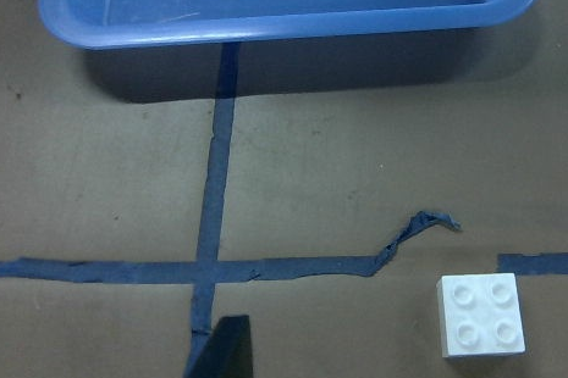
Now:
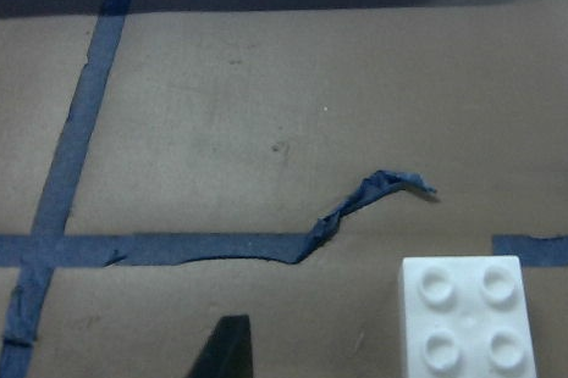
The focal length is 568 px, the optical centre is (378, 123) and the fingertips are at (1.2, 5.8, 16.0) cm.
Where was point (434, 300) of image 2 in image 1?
[462, 303]
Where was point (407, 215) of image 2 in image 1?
[441, 242]
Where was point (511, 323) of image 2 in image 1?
[509, 316]
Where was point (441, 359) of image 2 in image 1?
[467, 338]
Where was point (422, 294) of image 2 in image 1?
[454, 299]
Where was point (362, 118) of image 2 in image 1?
[407, 172]
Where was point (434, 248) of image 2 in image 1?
[459, 264]
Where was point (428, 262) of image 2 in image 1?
[457, 279]
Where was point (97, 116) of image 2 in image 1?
[226, 176]
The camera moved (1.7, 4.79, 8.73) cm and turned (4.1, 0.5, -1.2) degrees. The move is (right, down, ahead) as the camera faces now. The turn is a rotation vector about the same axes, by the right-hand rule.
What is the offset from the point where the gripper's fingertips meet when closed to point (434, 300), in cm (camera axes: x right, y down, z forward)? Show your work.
In image 1: (462, 303)
Lens distortion: small
Corrected for the turn = (462, 303) rotated by (-4.1, -0.5, 1.2) degrees = (455, 350)
Parallax in y = 350 - 300 = 50 px
Pixels from centre = 350 - 123 = 227 px
Depth = (focal length * move down - pixels from centre * move ahead) / parallax = (568 * 4.79 - 227 * 8.73) / 50 = (2720.72 - 1981.71) / 50 = 739.01 / 50 = 14.8 cm
Right of the camera = (x - centre x) * depth / focal length = (434 - 378) * 14.8 / 568 = 1.5 cm
Down from the camera = (y - centre y) * depth / focal length = (300 - 123) * 14.8 / 568 = 4.6 cm
Offset = (right, down, depth) - fingertips = (1.5, 4.6, 14.8) - (1.2, 5.8, 16.0) = (0.3, -1.2, -1.2) cm
Would closing now pinch that exact spot? maybe
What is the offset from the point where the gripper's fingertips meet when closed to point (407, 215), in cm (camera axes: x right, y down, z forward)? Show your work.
In image 1: (441, 242)
Lens distortion: small
Corrected for the turn = (441, 242) rotated by (-4.1, -0.5, 1.2) degrees = (434, 286)
Parallax in y = 286 - 215 = 71 px
Pixels from centre = 286 - 123 = 163 px
Depth = (focal length * move down - pixels from centre * move ahead) / parallax = (568 * 4.79 - 163 * 8.73) / 71 = (2720.72 - 1422.99) / 71 = 1297.73 / 71 = 18.3 cm
Right of the camera = (x - centre x) * depth / focal length = (407 - 378) * 18.3 / 568 = 0.9 cm
Down from the camera = (y - centre y) * depth / focal length = (215 - 123) * 18.3 / 568 = 3.0 cm
Offset = (right, down, depth) - fingertips = (0.9, 3.0, 18.3) - (1.2, 5.8, 16.0) = (-0.3, -2.8, 2.3) cm
Would closing now pinch that exact spot? no
